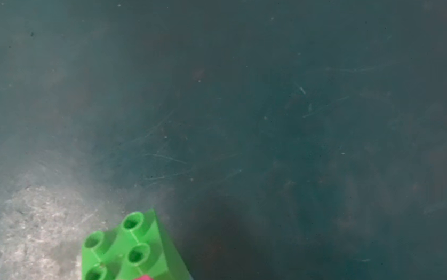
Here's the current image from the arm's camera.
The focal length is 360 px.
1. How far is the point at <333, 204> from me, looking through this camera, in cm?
18.7
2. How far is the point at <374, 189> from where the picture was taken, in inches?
7.5
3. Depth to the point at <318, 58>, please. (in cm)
21.4
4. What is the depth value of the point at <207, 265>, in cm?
17.6
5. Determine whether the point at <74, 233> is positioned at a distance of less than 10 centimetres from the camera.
Nope.
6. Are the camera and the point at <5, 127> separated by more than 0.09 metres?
Yep.
